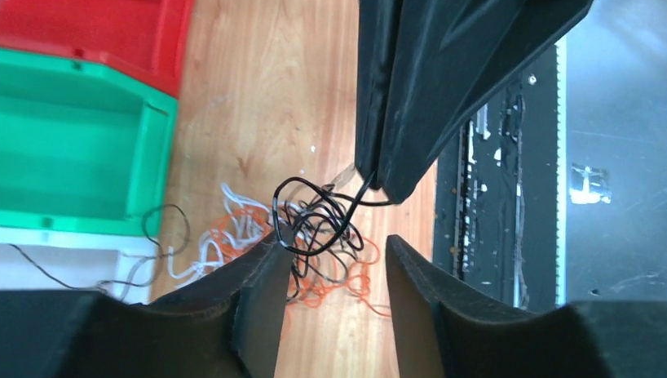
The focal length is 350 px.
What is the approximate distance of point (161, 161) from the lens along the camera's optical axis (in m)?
0.299

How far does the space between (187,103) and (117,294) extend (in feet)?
0.593

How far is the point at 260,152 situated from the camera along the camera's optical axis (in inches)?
13.77

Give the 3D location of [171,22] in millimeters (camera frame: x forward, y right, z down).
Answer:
(310, -141, -145)

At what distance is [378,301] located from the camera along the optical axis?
354 millimetres

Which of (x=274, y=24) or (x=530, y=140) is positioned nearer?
(x=274, y=24)

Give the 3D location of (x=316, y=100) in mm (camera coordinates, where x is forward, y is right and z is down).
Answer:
(368, -17, -92)

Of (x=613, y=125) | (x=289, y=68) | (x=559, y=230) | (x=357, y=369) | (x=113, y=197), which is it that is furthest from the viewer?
(x=613, y=125)

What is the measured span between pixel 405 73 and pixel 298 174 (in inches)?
11.26

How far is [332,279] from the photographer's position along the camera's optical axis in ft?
1.140

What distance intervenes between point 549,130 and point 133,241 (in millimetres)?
454

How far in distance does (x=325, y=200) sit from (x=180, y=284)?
0.155 meters

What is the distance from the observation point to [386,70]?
7.7 centimetres

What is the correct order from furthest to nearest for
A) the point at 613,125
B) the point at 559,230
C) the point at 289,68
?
the point at 613,125 > the point at 559,230 > the point at 289,68

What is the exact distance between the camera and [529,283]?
386 mm

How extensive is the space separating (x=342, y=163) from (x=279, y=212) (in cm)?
8.1

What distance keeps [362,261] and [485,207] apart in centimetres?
15.5

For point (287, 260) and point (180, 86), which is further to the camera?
point (180, 86)

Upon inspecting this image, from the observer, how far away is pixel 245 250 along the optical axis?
13.12 inches

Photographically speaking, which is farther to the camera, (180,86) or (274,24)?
(274,24)

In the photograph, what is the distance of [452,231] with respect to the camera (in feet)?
1.259

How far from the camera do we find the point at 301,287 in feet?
1.117

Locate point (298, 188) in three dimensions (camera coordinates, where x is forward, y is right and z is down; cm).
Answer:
(35.3, -3.5, -0.1)
